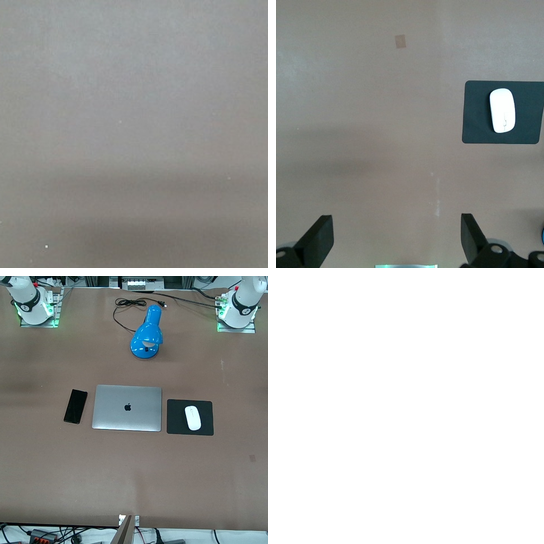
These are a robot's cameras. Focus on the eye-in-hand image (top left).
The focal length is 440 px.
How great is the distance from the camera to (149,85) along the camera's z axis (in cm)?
56.7

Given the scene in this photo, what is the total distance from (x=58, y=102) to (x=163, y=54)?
14.8 cm

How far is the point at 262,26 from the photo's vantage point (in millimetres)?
558

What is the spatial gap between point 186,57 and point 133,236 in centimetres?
24.6

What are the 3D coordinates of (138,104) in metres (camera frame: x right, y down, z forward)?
(0.005, -0.037, 0.569)

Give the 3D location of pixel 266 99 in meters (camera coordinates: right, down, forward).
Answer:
(0.170, -0.045, 0.567)

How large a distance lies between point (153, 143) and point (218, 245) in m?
0.163

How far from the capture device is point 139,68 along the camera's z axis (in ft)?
1.854

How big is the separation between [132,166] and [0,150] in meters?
0.174

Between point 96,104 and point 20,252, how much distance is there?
225mm

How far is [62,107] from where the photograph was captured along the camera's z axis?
0.571m

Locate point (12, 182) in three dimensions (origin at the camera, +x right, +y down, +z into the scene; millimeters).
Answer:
(-162, 64, 581)

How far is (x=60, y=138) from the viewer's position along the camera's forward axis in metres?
0.574

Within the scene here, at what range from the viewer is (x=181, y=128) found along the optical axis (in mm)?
571

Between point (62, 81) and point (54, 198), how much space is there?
0.154 metres

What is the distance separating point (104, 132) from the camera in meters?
0.573

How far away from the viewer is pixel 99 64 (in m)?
0.565

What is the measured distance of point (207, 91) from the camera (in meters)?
0.567
